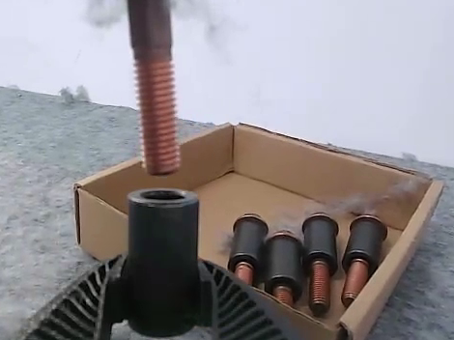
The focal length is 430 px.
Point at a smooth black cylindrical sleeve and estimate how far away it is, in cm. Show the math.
Pixel: (161, 244)
Endpoints: (160, 189), (160, 336)
Size in the image = 336 − 189 = 147 px
Actual size ≈ 3.8 cm
Depth = focal length × actual size ÷ size in the image = 430 × 3.8 ÷ 147 = 11.1 cm
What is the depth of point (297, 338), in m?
0.088
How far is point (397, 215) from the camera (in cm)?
27.4
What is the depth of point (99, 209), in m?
0.226
